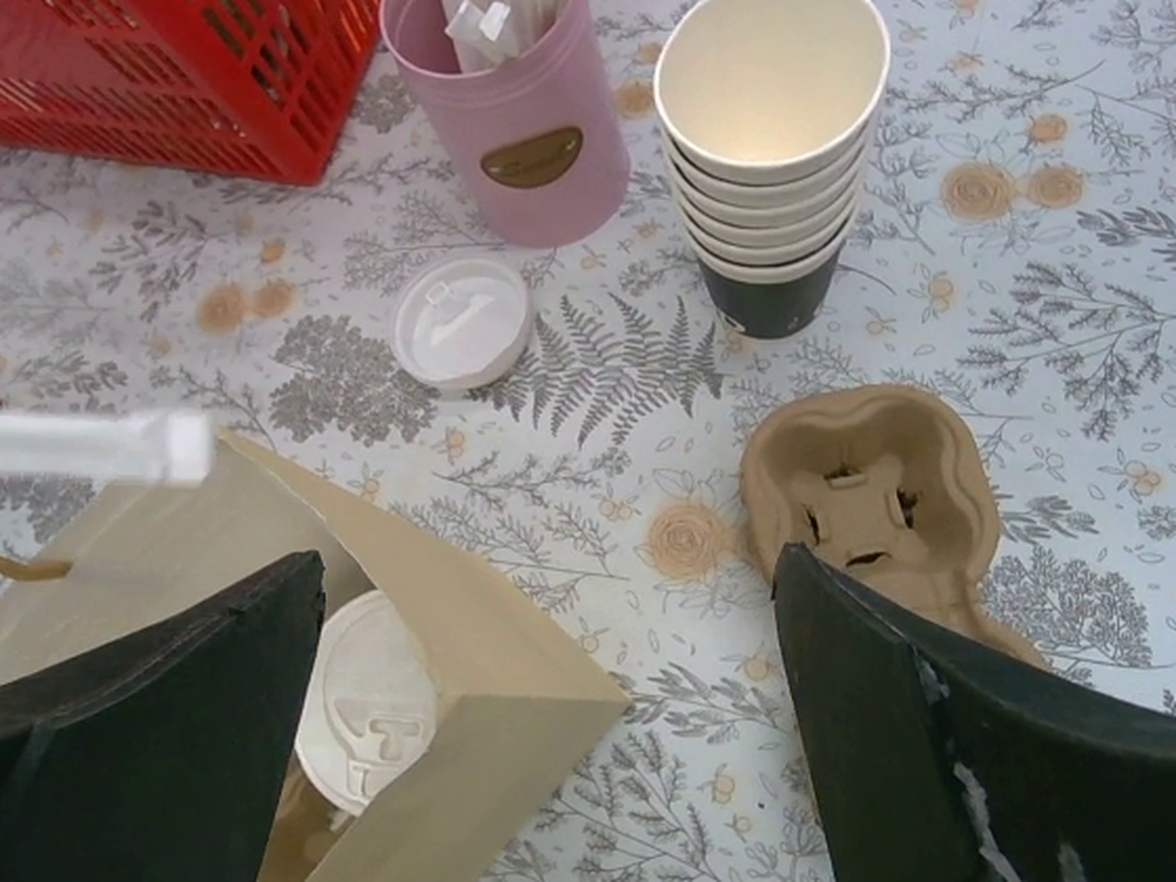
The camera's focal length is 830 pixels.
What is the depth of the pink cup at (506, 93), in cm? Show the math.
Physical span ≈ 9.4 cm
Edges: (428, 113), (603, 69)
Span in the image = √((603 − 428)² + (113 − 69)²) = 180 px
Distance = focal length × physical span / span in the image = 830 × 9.4 / 180 = 43.3 cm
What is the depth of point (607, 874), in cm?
41.8
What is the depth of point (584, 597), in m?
0.461
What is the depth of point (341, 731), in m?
0.309
